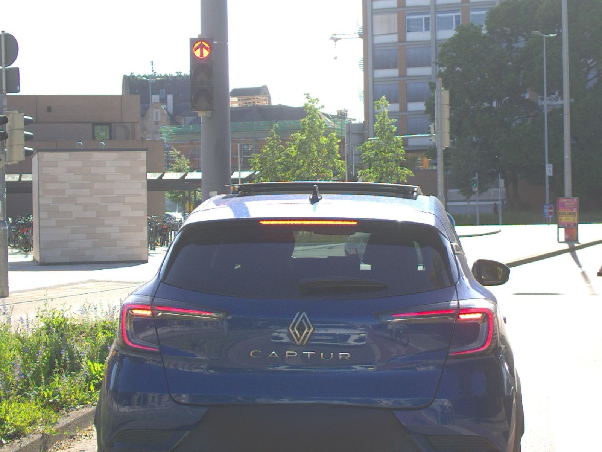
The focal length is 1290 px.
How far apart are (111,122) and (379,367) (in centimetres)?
6650

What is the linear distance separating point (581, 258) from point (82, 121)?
43.3 m

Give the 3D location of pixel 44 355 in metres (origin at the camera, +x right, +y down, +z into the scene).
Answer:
(-1.88, 0.94, 9.42)

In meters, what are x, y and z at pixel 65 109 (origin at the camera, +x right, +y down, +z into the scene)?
(-12.68, -6.25, 69.44)

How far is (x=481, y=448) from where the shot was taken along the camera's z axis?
16.0 ft

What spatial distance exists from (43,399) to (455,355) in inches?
171

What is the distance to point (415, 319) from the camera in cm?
498

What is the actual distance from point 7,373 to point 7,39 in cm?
1408

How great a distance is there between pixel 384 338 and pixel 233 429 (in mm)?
677

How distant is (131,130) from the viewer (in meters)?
70.2

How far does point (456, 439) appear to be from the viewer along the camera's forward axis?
16.1 ft

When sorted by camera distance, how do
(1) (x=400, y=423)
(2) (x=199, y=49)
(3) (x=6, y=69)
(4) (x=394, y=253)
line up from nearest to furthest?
(1) (x=400, y=423)
(4) (x=394, y=253)
(2) (x=199, y=49)
(3) (x=6, y=69)

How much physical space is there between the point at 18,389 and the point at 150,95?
63474mm

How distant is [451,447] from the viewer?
490 centimetres

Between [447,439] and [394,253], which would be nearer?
[447,439]

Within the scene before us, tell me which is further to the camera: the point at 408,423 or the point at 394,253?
the point at 394,253

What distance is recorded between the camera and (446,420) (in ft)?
16.2

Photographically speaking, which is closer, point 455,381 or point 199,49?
point 455,381

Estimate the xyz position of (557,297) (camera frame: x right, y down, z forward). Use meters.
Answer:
(3.92, 1.08, 19.68)

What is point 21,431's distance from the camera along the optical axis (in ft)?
24.8

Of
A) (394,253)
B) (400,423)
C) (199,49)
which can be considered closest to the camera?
(400,423)

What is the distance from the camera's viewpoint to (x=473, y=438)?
4.92 metres

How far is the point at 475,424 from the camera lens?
4.94m
